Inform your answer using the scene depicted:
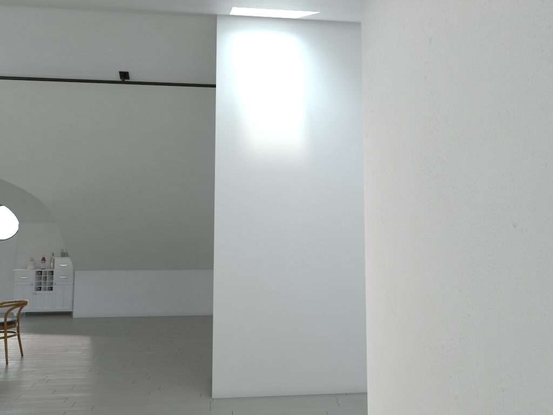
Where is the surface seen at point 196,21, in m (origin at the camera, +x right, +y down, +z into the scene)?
(-0.96, -2.04, 5.72)

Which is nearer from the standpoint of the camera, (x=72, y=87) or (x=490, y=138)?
(x=490, y=138)

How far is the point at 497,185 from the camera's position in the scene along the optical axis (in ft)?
3.52

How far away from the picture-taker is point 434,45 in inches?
54.9

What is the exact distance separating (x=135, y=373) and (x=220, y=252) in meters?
1.94

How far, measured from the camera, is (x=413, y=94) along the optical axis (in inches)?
60.5

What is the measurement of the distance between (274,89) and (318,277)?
197 cm

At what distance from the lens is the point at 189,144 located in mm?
7146

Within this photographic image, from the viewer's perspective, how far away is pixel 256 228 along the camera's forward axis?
15.7ft

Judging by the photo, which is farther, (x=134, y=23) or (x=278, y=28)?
(x=134, y=23)

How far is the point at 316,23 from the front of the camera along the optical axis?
16.7 feet

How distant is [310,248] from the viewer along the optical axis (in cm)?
484

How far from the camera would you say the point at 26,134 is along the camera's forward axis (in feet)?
22.3

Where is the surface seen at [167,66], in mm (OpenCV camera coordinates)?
(-1403, -1620, 6141)

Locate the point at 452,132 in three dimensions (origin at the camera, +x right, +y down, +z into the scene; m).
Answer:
(0.47, -0.16, 1.28)

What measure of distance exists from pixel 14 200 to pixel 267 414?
7.72m

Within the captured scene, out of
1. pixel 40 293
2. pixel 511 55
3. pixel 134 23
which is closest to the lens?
pixel 511 55

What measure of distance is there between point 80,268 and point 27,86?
4.29 meters

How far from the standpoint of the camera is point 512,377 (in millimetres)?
1007

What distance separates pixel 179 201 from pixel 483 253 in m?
7.30

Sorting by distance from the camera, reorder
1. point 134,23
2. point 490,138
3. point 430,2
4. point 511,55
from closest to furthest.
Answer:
point 511,55 < point 490,138 < point 430,2 < point 134,23

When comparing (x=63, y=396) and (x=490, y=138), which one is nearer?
(x=490, y=138)

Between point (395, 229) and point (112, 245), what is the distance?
8024mm
